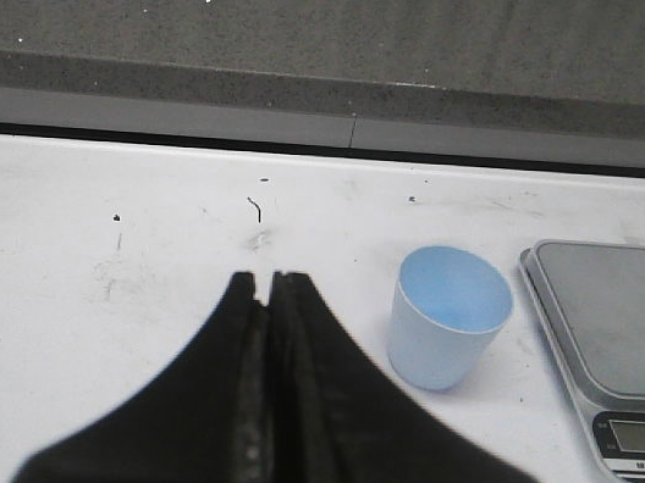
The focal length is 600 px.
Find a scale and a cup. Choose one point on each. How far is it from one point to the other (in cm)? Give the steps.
Scale: at (600, 294), depth ≈ 46.1 cm
Cup: at (453, 298), depth ≈ 44.3 cm
Gap in the image plane ≈ 11.7 cm
Depth gap = 46.1 - 44.3 = 1.8 cm
Distance = sqrt(gap in the image plane^2 + depth gap^2) = sqrt(11.7^2 + 1.8^2) = 11.8 cm
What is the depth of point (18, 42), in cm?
56.8
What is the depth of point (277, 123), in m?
0.614
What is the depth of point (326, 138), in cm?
62.7
